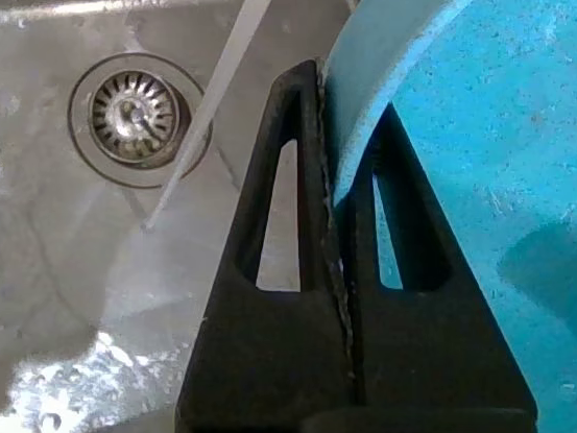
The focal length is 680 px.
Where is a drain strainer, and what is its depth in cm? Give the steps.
Pixel: (133, 99)
Opposite edges: (104, 175), (152, 55)
Size in pixels = √((152 - 104)² + (175 - 55)²) = 129 px
Actual size ≈ 11.1 cm
Depth = focal length · actual size / size in pixels = 680 · 11.1 / 129 = 58.5 cm
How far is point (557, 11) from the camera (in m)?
0.168
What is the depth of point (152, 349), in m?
0.500
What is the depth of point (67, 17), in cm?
56.3
